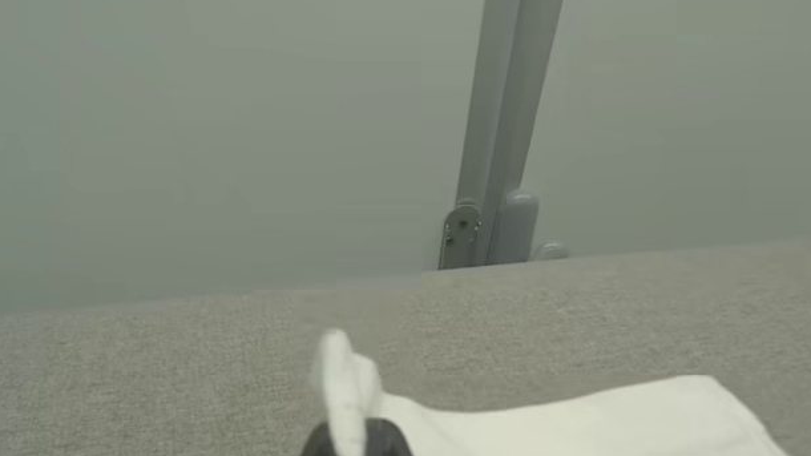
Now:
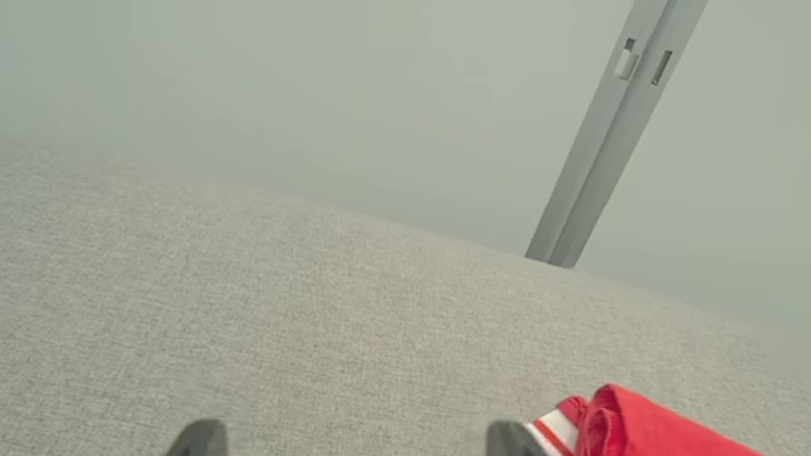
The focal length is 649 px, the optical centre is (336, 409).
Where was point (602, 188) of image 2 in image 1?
[537, 91]
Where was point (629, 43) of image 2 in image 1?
out of view
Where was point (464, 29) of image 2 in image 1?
out of view
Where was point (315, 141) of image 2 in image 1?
[139, 151]
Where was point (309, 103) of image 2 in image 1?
[109, 102]
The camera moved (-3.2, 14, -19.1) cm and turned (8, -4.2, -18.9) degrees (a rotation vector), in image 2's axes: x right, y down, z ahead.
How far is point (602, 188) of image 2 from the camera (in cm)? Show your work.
Match in image 1: (537, 91)
Lens distortion: small
Corrected for the turn = (537, 91) rotated by (-8, 4.2, 18.9) degrees = (655, 274)
Shift in y = 274 - 188 = 86 px
Pixels from centre = 274 - 409 = -135 px
Depth = (focal length * move down - pixels from centre * move ahead) / shift = (649 * 14 - (-135) * (-19.1)) / 86 = (9086 - 2578.5) / 86 = 6507.5 / 86 = 75.7 cm
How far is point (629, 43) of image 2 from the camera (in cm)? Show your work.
Match in image 1: out of view, so can't triangulate
Depth ≈ 66.5 cm
